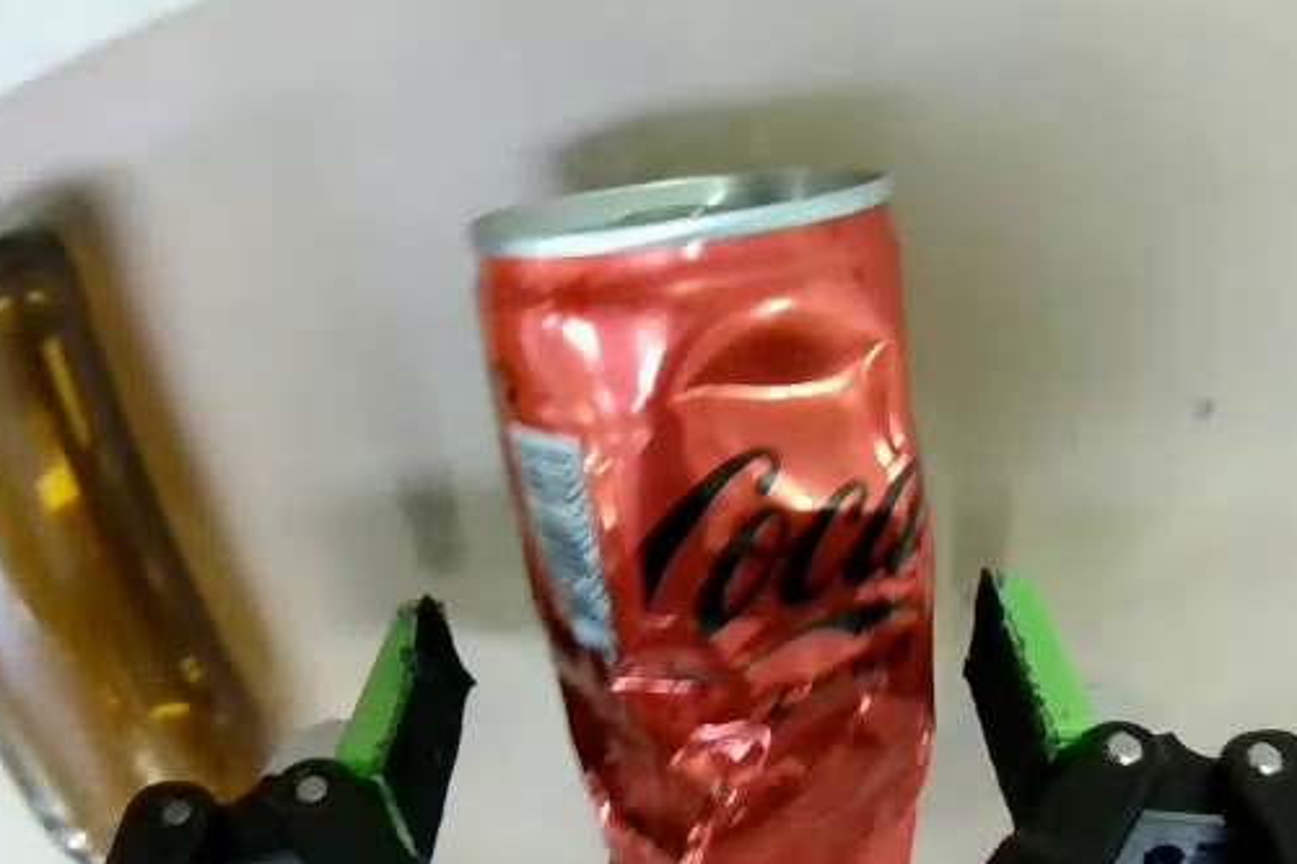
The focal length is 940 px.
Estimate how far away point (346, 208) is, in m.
0.137
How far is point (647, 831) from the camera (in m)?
0.106
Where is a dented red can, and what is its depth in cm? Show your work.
Location: (714, 605)
Edges: (531, 578), (931, 531)
Apparent size = √((931 - 531)² + (578 - 531)²) = 403 px
True size ≈ 4.8 cm
Depth = focal length · true size / apparent size = 940 · 4.8 / 403 = 11.2 cm
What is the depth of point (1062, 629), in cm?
14.8
